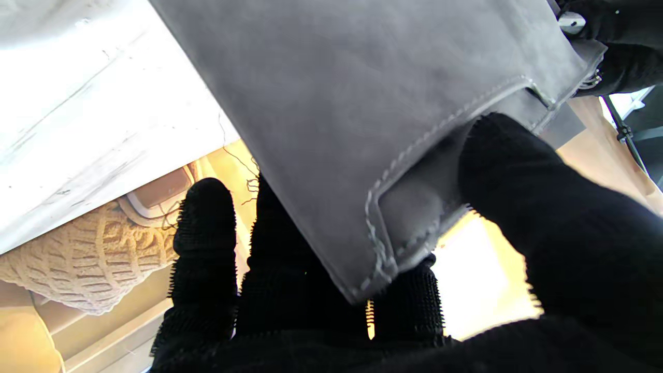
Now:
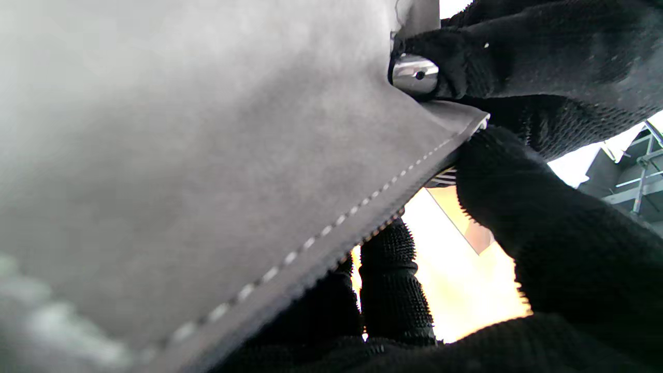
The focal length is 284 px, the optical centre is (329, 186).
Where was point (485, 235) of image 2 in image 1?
hidden
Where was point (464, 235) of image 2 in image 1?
hidden
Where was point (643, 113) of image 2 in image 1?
out of view
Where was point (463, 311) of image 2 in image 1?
hidden
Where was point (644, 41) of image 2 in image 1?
out of view
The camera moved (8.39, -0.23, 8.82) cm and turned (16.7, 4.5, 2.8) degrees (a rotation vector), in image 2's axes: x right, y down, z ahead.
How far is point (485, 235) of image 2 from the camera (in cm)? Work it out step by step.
In image 1: hidden, so can't triangulate
Estimated depth ≈ 70.8 cm
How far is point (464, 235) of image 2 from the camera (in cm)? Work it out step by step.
In image 1: hidden, so can't triangulate
Estimated depth ≈ 67.2 cm
